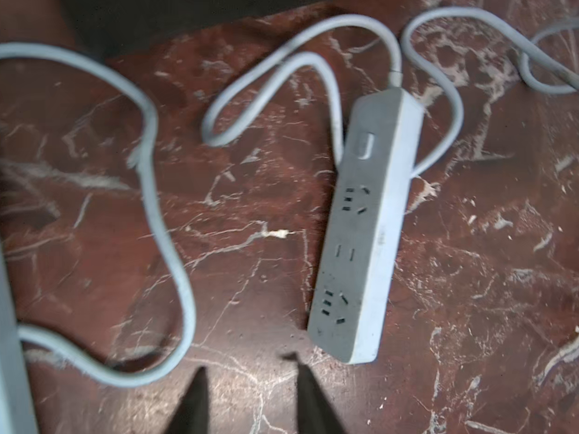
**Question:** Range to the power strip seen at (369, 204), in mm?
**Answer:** ~209 millimeters

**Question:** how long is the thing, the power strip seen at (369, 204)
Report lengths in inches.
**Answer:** ~6.9 inches

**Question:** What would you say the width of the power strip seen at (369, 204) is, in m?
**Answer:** ~0.048 meters

